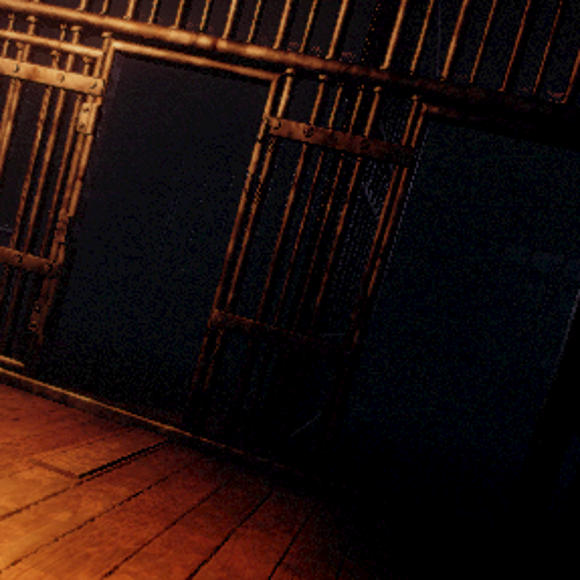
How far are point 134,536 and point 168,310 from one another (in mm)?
5872

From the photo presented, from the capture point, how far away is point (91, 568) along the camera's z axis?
2.10 m

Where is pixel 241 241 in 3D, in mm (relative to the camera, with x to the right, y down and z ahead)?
(-308, -279, 4012)

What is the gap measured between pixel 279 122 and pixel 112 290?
5.07 meters

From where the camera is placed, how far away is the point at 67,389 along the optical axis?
164 inches

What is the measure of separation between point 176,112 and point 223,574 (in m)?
6.99

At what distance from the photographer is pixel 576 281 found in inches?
293

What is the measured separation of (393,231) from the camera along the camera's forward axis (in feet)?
12.4

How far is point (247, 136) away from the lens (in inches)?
322

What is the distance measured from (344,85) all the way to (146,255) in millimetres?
4982

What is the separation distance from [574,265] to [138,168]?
543 cm

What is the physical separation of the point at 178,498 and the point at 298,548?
0.63 meters

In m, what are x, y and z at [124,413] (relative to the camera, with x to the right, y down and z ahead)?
(-1.06, 0.79, 3.99)

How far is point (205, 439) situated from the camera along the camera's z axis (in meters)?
3.88

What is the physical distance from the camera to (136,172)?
8.44 meters

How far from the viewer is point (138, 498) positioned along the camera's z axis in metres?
2.85

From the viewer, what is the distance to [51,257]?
13.8 ft

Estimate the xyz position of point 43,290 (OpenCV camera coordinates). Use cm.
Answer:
(-163, 2, 422)
